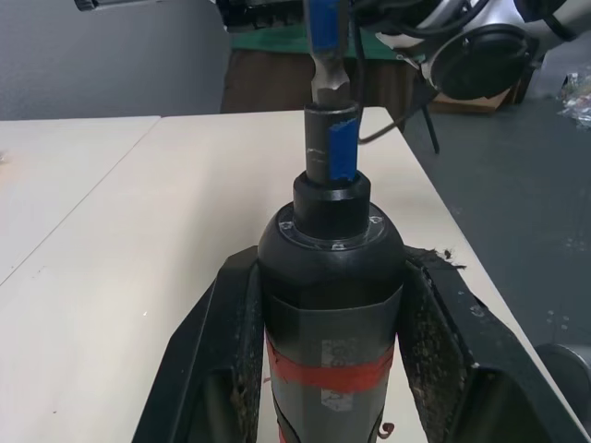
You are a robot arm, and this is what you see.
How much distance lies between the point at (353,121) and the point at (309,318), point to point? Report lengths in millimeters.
It comes to 40 millimeters.

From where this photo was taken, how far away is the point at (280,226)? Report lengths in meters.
Its depth is about 0.079 meters.

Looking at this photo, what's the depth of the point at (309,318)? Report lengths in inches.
Somewhere near 2.9 inches.

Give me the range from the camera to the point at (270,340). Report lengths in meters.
Approximately 0.087 meters.

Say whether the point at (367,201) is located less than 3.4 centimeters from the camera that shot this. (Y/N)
N

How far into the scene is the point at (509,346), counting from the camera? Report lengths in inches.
Around 2.4 inches.

